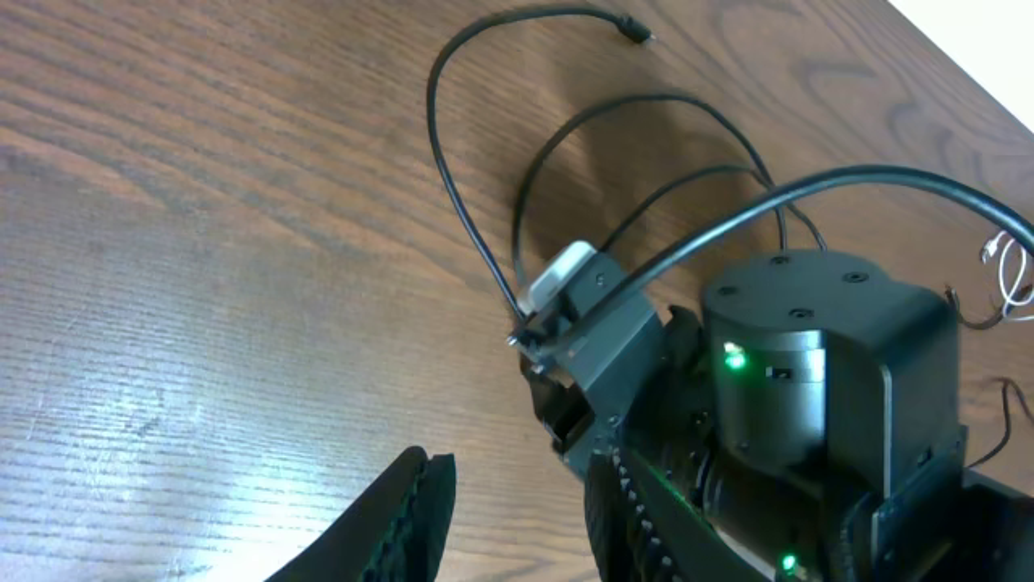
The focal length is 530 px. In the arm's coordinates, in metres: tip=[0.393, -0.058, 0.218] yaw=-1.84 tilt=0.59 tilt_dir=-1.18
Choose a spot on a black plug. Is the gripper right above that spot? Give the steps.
Black plug: at (634, 29)
Where the gripper would land: (330, 311)
Error right in the picture ≈ 0.199 m
Error up in the picture ≈ 0.185 m
Picture right, in the arm's axes = (cos(yaw), sin(yaw)) = (cos(-1.84), sin(-1.84)) = (-0.266, -0.964)
Picture up, in the arm's axes = (-sin(yaw), cos(yaw)) = (0.964, -0.266)
Move = error right × picture right + error up × picture up = 0.199 × (-0.266, -0.964) + 0.185 × (0.964, -0.266) = (0.125, -0.241) m
New position = tip + move = (0.393, -0.058) + (0.125, -0.241) = (0.518, -0.299) m
Distance to move = √(0.125² + (-0.241)²) = 0.271 m
Lined up (within 0.02 m)? 0.271 ≥ 0.02, so no
